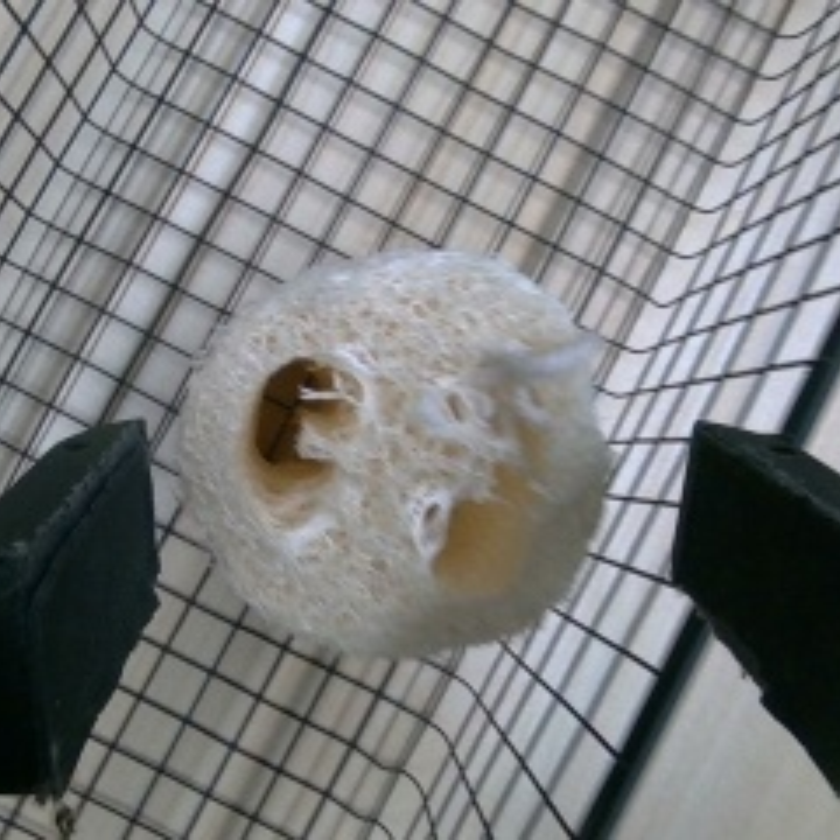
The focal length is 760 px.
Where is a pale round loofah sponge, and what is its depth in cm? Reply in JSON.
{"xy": [397, 463], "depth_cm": 10.6}
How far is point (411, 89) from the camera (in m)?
0.19
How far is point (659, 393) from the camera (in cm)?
19.0
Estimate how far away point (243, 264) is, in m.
0.19
